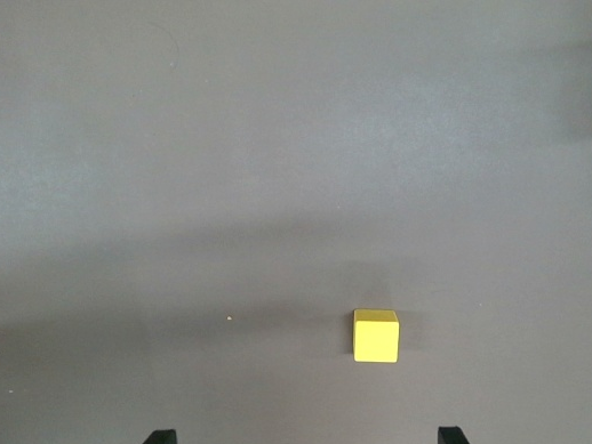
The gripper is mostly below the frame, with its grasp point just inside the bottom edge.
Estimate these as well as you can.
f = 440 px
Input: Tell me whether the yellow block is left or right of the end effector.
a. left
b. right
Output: b
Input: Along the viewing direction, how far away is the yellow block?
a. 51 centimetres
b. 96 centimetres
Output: a
